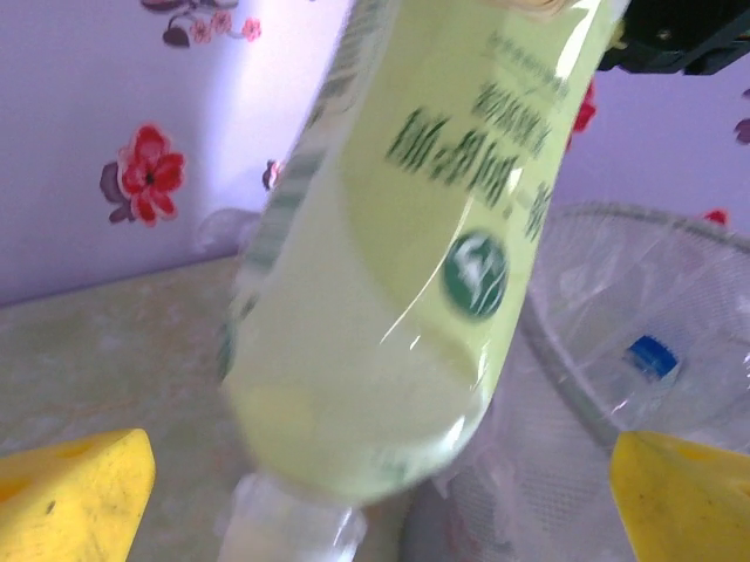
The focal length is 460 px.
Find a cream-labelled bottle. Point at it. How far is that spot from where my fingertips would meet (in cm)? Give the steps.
Where the fingertips would meet: at (380, 424), depth ≈ 9.5 cm
Cream-labelled bottle: at (389, 260), depth ≈ 8.6 cm
Ahead = object depth − fingertip depth = 8.6 − 9.5 = -0.9 cm
Right of the fingertips ≈ 0.2 cm
Down from the fingertips ≈ -3.4 cm
Straight-line distance = √(ahead² + right² + down²) = √((-0.9)² + 0.2² + (-3.4)²) = 3.5 cm
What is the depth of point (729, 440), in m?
0.305
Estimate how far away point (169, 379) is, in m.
0.441
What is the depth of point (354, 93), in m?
0.096
